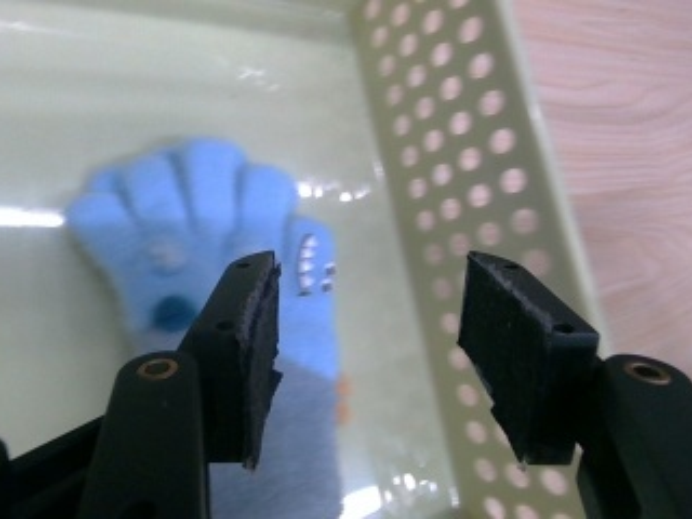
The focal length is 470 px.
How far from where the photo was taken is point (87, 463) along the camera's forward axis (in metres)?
0.062

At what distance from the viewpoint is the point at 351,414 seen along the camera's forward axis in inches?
7.62

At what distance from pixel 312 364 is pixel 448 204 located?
86 mm

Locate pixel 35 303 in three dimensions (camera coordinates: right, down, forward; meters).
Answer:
(-0.102, 0.015, 0.150)

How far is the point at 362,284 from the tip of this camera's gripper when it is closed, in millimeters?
96

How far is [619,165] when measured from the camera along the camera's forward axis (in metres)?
0.334

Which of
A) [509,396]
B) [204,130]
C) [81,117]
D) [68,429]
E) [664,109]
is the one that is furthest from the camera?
[664,109]

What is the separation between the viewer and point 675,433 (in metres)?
0.055

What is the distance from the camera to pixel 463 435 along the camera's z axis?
0.199 m

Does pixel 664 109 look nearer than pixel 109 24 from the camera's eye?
No

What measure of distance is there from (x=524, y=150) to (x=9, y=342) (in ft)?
0.594

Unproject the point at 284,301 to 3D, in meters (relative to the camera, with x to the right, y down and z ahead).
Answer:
(-0.022, 0.015, 0.165)

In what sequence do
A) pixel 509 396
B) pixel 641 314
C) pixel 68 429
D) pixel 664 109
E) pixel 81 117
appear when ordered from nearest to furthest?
pixel 509 396 → pixel 68 429 → pixel 81 117 → pixel 641 314 → pixel 664 109

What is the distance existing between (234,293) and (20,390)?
10.7cm

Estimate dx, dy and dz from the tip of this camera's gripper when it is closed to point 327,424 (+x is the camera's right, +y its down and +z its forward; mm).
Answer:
(-12, 49, 46)

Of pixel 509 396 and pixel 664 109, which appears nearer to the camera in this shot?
pixel 509 396

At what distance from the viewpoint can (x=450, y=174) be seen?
192 mm

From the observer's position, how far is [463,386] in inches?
7.73

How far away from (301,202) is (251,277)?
117 mm

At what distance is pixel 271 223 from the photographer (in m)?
0.175

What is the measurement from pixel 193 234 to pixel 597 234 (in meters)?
0.257

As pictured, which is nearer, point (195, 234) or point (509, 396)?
point (509, 396)

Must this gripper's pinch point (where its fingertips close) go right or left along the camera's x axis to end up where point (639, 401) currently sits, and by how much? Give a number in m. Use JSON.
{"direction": "right", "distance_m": 0.031}

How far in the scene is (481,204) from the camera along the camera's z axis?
0.181m

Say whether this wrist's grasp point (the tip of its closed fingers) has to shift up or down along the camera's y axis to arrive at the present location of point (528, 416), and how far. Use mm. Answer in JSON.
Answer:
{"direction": "down", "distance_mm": 18}

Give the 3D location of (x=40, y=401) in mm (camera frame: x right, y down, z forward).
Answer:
(-97, 45, 145)
